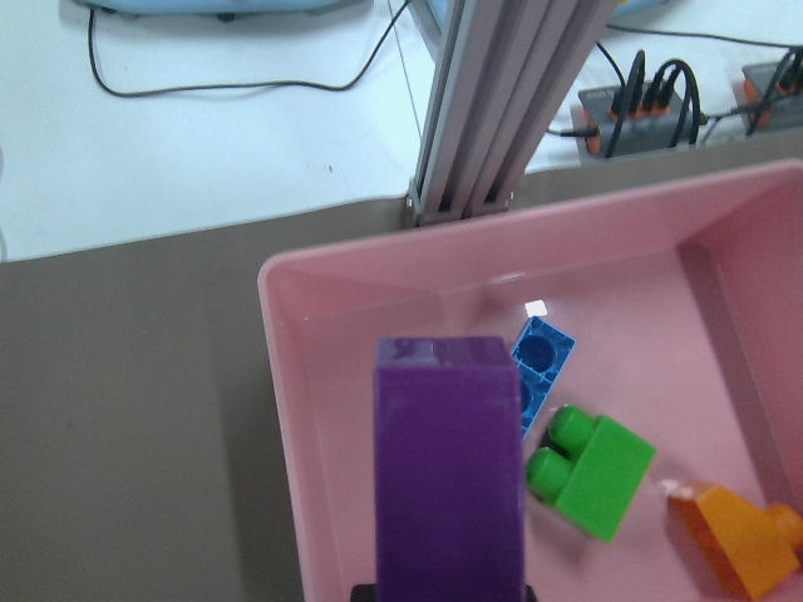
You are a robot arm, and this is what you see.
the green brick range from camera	322 millimetres
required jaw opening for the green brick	52 millimetres
